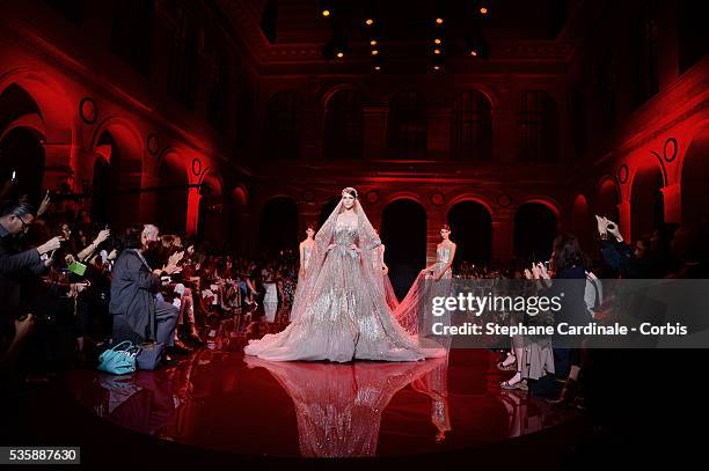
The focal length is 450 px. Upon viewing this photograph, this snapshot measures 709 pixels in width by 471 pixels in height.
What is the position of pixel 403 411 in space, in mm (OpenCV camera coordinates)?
(378, 1352, 3447)

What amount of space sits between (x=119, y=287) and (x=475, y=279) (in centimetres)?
1055

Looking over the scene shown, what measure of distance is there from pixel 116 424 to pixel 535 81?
18494 mm

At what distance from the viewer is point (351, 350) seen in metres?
5.29

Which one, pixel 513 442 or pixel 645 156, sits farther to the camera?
pixel 645 156

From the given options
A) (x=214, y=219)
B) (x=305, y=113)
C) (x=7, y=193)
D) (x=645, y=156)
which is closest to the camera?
(x=7, y=193)

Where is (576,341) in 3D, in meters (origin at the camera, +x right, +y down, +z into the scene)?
(1.97, 0.95, 4.00)

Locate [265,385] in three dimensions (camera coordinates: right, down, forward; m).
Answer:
(-0.81, 1.37, 4.09)

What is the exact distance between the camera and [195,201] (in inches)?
537

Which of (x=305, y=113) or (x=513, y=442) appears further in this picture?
(x=305, y=113)

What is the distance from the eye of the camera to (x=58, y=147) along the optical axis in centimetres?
877

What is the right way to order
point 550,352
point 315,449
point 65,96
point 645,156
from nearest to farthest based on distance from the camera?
point 315,449 < point 550,352 < point 65,96 < point 645,156

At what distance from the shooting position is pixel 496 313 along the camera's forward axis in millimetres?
10844

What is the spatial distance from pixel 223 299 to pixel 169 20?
7.46 meters

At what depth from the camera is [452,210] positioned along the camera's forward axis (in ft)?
60.9

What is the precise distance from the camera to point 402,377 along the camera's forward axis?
4.60 metres

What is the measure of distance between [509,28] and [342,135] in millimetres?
7777

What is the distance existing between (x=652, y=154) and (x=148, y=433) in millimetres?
11579

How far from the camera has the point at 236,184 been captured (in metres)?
17.1

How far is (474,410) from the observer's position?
360cm

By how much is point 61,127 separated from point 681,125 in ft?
41.1

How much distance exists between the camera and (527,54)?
1738 cm

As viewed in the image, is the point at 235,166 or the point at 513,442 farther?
the point at 235,166
